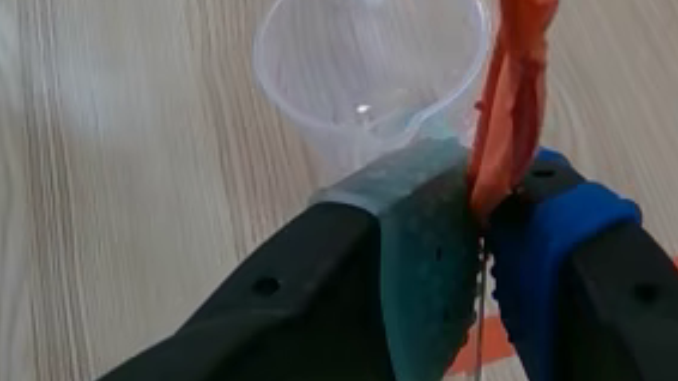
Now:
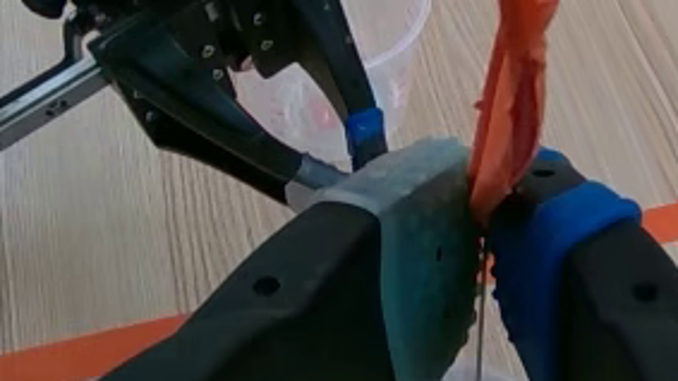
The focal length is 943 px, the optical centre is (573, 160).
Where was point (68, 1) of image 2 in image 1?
moved
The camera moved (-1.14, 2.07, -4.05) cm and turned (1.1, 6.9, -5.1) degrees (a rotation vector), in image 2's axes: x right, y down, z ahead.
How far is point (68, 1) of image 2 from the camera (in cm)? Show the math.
Match in image 1: it moved, so can't triangulate
Depth by eye ≈ 27.5 cm
